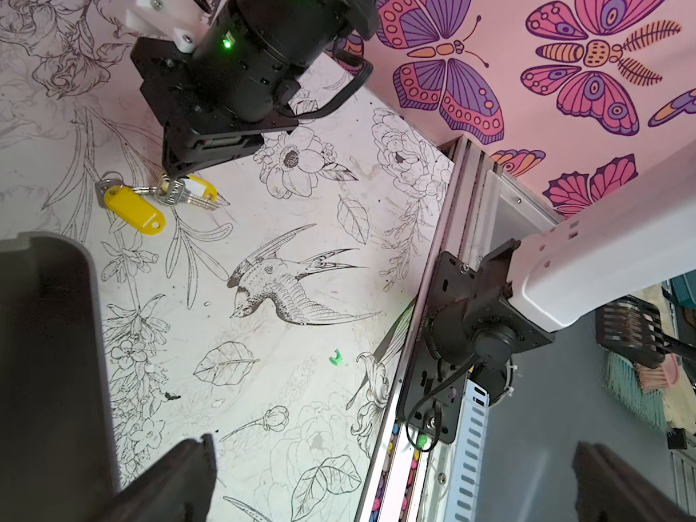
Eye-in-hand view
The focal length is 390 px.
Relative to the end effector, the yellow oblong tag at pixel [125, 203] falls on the left.
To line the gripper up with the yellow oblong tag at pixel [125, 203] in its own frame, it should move 0.218 metres to the left and 0.024 metres down.
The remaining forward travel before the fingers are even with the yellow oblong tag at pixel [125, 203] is 0.229 metres.
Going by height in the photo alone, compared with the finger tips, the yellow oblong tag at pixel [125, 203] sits higher.
